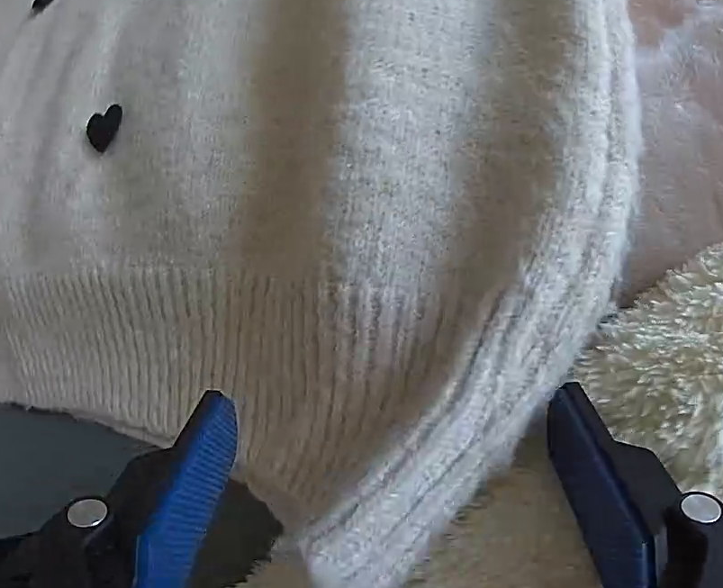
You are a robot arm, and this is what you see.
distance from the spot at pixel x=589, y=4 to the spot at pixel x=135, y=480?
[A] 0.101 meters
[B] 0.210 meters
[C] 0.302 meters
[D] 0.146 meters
D
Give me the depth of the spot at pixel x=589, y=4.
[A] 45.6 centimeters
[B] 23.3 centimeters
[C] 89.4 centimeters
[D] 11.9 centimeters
D
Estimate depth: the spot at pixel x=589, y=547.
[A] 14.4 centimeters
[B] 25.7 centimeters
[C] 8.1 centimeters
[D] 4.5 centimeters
C
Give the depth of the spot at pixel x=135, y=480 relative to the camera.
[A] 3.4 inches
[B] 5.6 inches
A
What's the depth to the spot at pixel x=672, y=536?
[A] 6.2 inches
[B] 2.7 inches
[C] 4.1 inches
B
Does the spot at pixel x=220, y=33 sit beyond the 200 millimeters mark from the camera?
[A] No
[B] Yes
A
